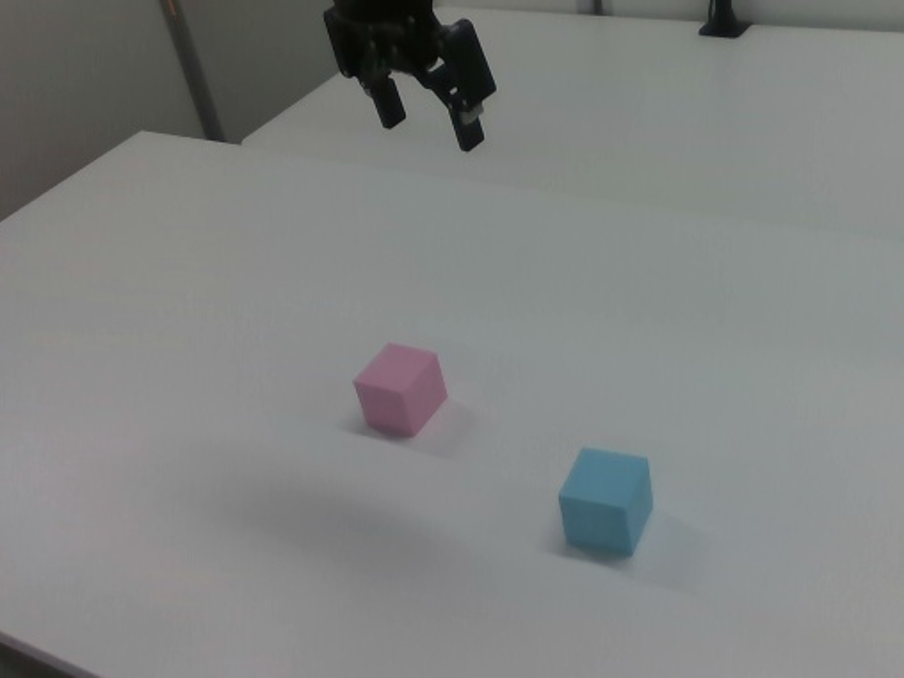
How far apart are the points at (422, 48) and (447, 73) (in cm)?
2.7
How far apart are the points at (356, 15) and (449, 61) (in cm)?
7.3
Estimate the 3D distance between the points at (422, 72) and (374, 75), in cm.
7.2
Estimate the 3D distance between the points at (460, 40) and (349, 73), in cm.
14.0
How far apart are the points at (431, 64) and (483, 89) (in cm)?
4.9
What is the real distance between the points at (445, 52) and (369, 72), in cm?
9.7
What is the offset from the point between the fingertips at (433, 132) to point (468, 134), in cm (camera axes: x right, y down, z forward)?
3.2, 0.6, -4.4
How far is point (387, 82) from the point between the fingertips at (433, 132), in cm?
5.7
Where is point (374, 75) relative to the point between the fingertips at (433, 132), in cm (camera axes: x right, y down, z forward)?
-4.4, -4.3, -1.6
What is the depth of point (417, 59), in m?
0.790
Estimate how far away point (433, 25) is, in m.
0.781
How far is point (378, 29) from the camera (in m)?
0.803
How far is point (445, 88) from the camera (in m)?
0.793
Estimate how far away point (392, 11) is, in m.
0.759
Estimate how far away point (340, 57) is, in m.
0.858
